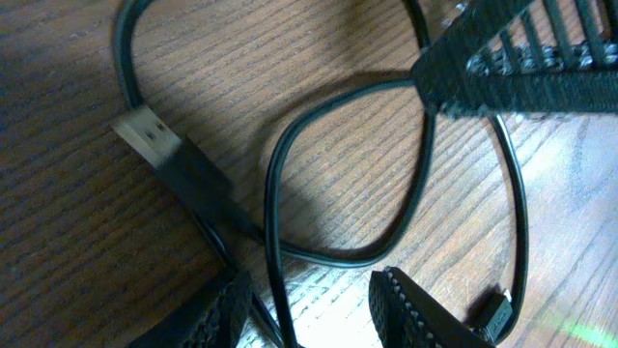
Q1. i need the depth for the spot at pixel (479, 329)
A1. ~14.3 cm

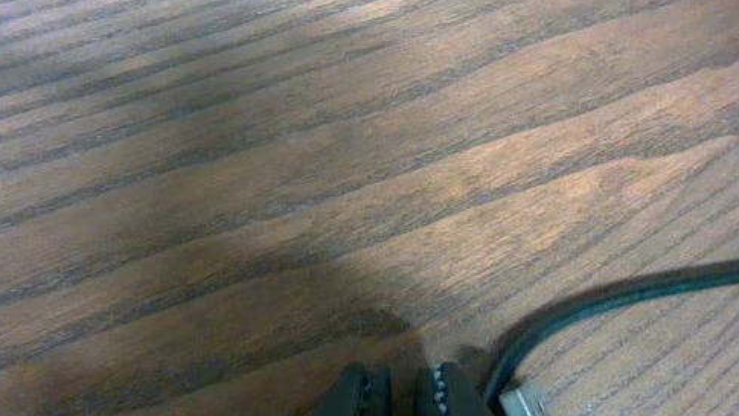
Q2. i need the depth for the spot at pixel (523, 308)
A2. ~10.8 cm

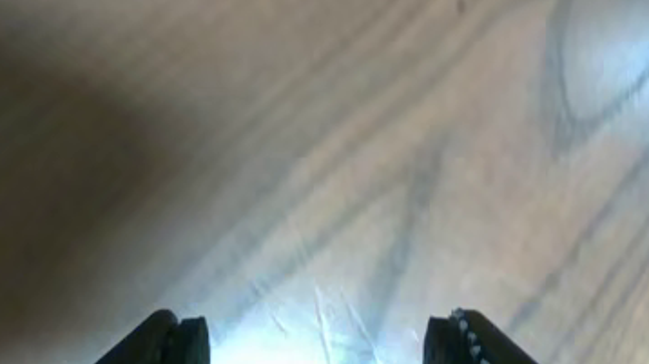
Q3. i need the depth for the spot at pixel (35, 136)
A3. ~13.5 cm

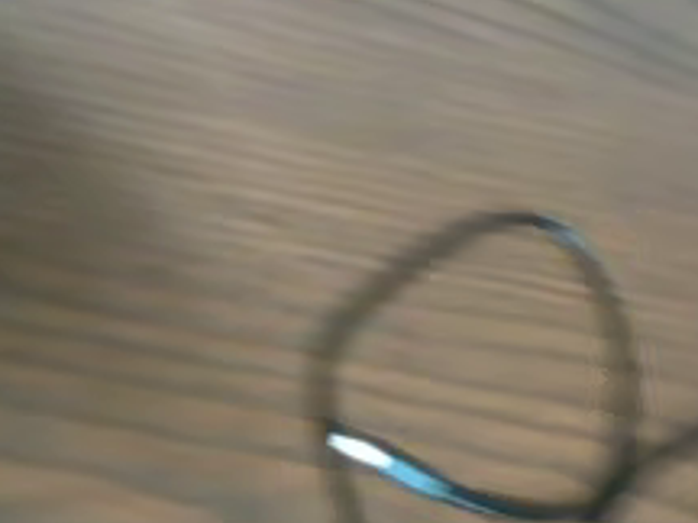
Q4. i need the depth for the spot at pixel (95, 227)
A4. ~32.6 cm

